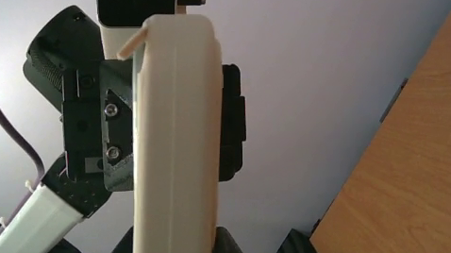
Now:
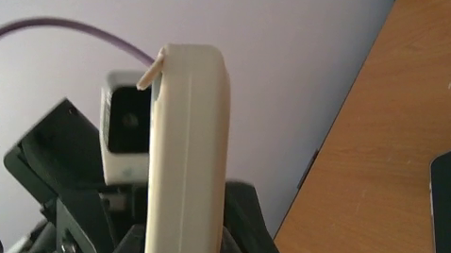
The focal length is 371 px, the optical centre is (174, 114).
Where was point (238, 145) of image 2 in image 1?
[312, 76]
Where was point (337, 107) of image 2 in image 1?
[435, 29]
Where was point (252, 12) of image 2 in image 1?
out of view
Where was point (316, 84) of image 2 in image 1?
[409, 3]
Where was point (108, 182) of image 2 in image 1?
moved
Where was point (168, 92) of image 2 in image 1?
moved
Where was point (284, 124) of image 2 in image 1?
[367, 51]
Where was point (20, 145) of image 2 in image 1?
moved
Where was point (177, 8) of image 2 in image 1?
out of view
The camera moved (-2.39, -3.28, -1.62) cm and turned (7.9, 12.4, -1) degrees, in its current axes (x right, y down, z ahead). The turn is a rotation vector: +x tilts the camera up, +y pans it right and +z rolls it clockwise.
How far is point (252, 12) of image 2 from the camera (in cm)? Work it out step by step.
In image 1: out of view, so can't triangulate
Depth: about 73.9 cm
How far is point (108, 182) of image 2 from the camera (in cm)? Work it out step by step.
In image 1: it moved, so can't triangulate
Depth: about 21.9 cm
